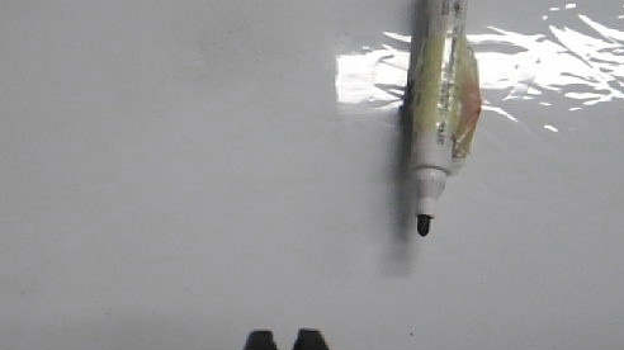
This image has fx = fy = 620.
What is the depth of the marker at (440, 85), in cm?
25.1
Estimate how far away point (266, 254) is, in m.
0.251
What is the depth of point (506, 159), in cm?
26.2
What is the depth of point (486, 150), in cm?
26.4
